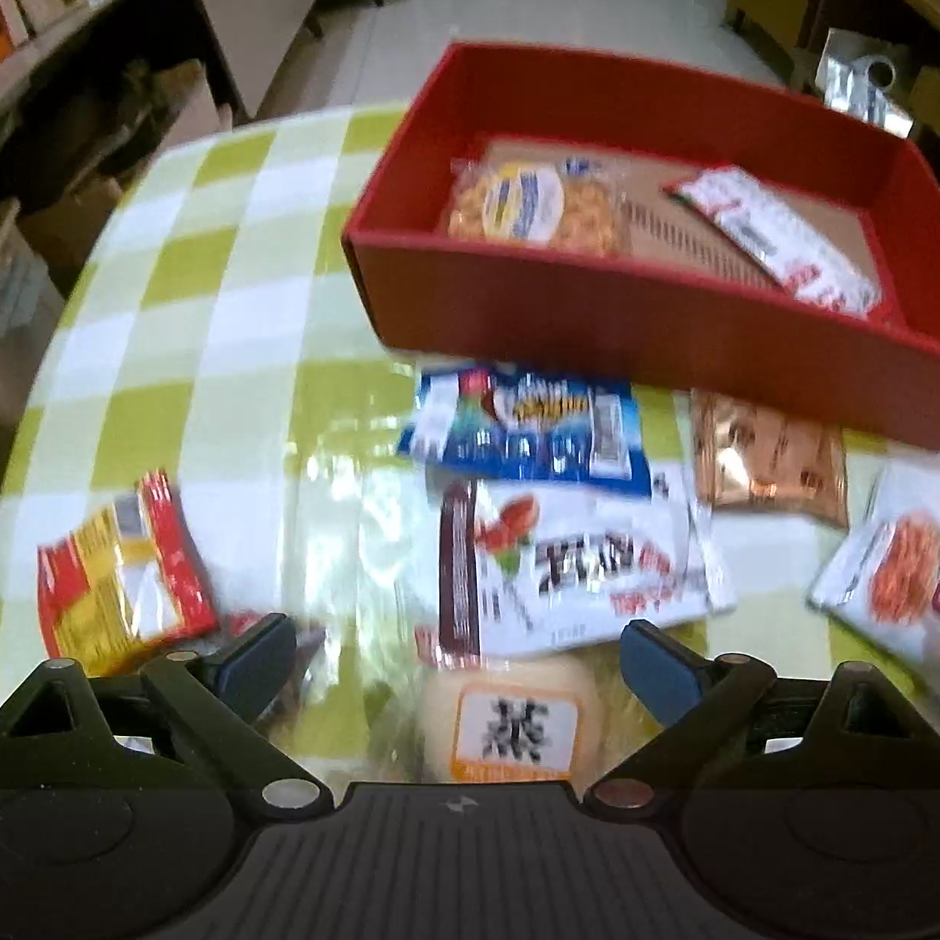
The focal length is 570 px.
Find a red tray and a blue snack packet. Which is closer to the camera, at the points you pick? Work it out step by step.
Red tray: at (917, 372), depth ≈ 16.4 cm
Blue snack packet: at (481, 420), depth ≈ 20.9 cm
Comparison: 16.4 < 20.9
Closer: red tray
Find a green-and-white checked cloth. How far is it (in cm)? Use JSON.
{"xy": [217, 352], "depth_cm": 25.5}
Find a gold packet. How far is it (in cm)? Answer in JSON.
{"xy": [758, 458], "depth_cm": 20.3}
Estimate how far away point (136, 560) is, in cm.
19.7
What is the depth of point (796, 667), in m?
0.18
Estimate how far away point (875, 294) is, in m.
0.23
